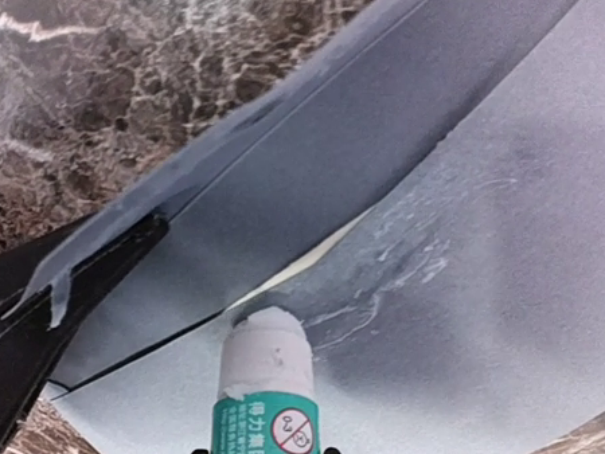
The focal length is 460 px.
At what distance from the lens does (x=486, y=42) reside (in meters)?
0.080

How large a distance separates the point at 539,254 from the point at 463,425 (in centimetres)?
5.0

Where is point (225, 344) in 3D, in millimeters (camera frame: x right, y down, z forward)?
(-17, 27, 102)

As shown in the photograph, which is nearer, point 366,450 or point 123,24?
point 123,24

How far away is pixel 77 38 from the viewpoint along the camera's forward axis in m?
0.095

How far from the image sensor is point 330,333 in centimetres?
10.5

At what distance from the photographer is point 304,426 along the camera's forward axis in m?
0.085

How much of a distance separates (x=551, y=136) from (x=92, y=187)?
107mm

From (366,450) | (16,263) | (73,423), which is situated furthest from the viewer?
(73,423)

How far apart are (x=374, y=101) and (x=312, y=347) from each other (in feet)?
0.189

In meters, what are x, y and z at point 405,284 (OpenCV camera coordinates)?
(0.022, 0.012, 0.098)

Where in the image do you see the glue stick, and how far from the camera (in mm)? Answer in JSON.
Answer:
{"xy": [266, 415], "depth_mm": 83}

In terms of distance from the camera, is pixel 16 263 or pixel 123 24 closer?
pixel 16 263

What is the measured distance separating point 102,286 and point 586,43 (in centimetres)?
10.7

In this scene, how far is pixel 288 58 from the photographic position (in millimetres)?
90

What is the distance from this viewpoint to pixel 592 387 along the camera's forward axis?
0.101 m

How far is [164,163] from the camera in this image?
10.1 centimetres

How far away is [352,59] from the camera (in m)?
0.087
